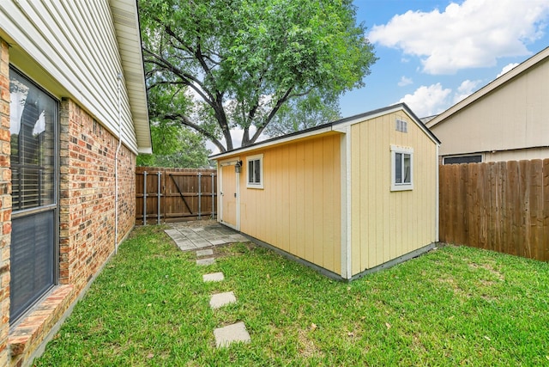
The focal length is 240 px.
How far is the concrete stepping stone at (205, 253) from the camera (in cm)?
505.9
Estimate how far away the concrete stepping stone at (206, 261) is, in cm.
450.4
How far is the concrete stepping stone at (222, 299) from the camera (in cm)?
310.7
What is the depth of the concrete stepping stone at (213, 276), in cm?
380.5
